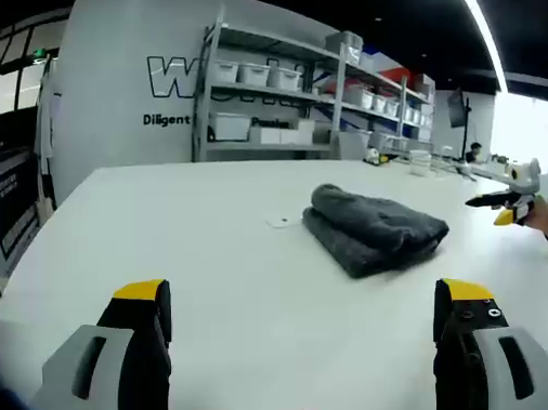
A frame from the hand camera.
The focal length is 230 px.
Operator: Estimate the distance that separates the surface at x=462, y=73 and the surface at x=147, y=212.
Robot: 5.743 m.
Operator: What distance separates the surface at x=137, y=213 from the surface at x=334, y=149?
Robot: 2.399 m.
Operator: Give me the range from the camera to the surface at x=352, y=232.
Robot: 0.309 m.
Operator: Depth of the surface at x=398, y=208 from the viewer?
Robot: 0.352 m.
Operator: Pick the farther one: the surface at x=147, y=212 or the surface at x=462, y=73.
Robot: The surface at x=462, y=73.
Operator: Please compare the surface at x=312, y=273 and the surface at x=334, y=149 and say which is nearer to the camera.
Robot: The surface at x=312, y=273.
